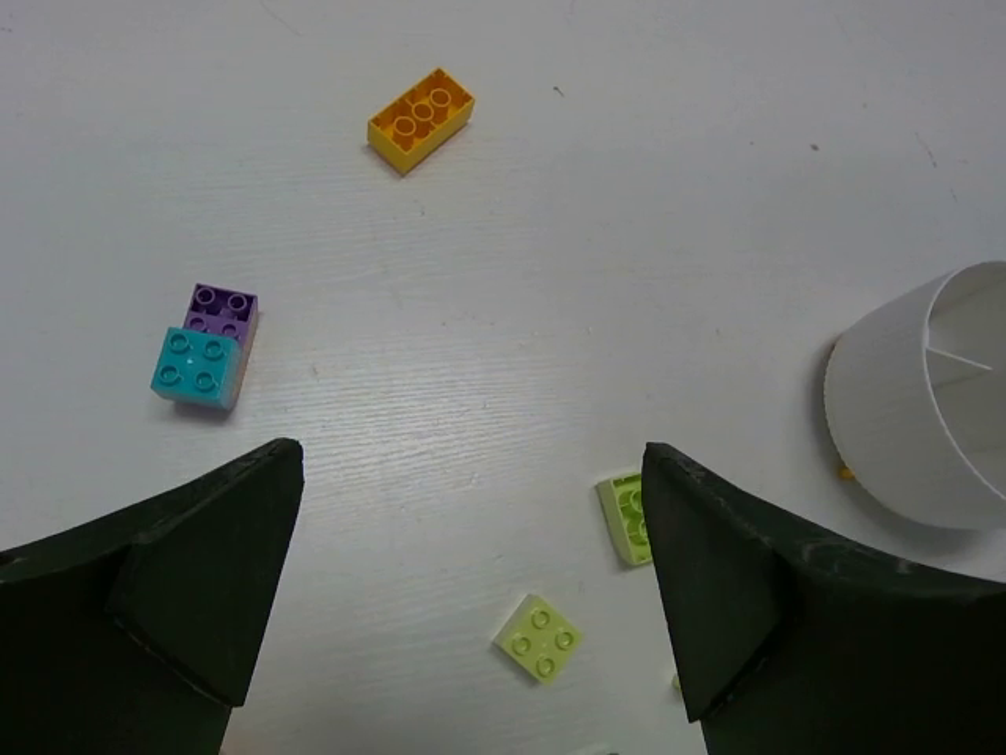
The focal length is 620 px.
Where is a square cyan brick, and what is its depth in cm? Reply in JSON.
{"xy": [198, 367], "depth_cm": 29.1}
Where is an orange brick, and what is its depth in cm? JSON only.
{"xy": [420, 118], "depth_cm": 37.1}
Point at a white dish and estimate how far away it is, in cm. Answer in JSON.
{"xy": [920, 394], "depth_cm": 31.5}
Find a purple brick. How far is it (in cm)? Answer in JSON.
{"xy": [222, 307], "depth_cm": 32.4}
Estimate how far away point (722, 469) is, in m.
0.38
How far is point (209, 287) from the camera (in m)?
0.32
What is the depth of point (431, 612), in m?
0.32
